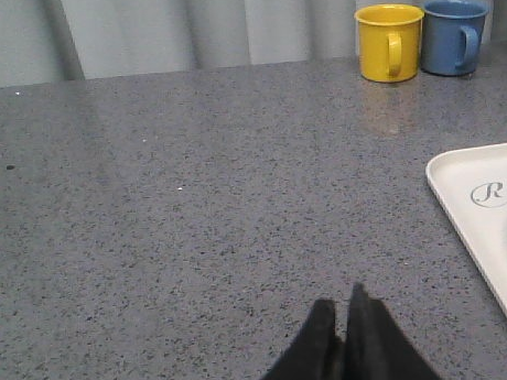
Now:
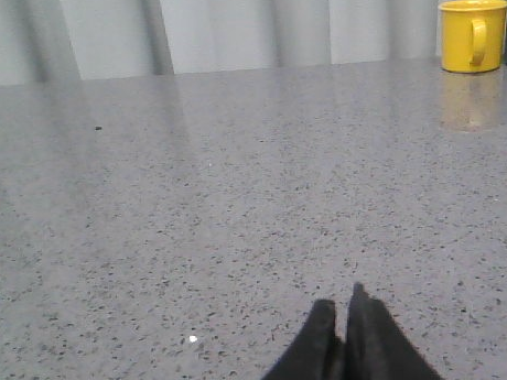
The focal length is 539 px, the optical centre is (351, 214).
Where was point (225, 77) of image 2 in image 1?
[140, 83]
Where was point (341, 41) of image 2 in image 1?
[260, 41]
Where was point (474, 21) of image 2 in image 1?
[390, 35]
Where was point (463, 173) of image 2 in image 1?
[378, 229]
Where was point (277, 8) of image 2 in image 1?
[190, 7]
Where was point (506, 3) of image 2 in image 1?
[420, 14]
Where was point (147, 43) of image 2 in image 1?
[51, 46]
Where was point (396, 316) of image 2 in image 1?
out of view
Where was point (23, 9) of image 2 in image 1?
out of view
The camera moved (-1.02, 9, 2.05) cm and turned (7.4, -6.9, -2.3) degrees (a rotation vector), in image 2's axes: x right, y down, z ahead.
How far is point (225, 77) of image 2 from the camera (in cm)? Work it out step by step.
Match in image 1: (140, 83)
Lens distortion: small
Corrected for the turn = (140, 83) rotated by (-7.4, 6.9, 2.3) degrees = (219, 152)
Shift in y = 152 - 77 = 75 px
Pixels from centre = 152 - 214 = -62 px
Depth = (focal length * move down - pixels from centre * move ahead) / shift = (539 * 9 - (-62) * 2.05) / 75 = (4851 - (-127.1)) / 75 = 4978.1 / 75 = 66.4 cm
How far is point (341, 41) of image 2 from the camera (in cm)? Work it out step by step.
Match in image 1: (260, 41)
Lens distortion: small
Corrected for the turn = (260, 41) rotated by (-7.4, 6.9, 2.3) degrees = (333, 115)
Shift in y = 115 - 41 = 74 px
Pixels from centre = 115 - 214 = -99 px
Depth = (focal length * move down - pixels from centre * move ahead) / shift = (539 * 9 - (-99) * 2.05) / 74 = (4851 - (-202.95)) / 74 = 5053.95 / 74 = 68.3 cm
